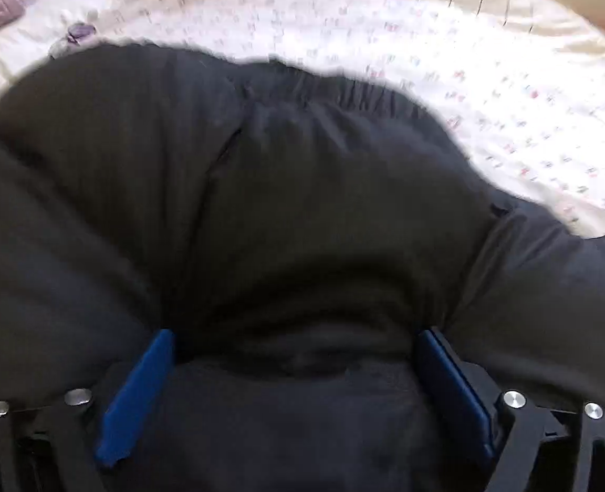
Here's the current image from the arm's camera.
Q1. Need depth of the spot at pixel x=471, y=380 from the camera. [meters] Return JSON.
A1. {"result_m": 0.077}

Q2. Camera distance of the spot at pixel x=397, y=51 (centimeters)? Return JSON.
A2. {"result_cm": 31.5}

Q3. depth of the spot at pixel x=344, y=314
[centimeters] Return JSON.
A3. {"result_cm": 10.4}

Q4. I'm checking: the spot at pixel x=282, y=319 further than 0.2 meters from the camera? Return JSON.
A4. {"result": false}

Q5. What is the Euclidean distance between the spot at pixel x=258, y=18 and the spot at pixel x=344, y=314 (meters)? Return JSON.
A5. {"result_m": 0.432}

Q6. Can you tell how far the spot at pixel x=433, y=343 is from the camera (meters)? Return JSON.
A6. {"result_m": 0.097}

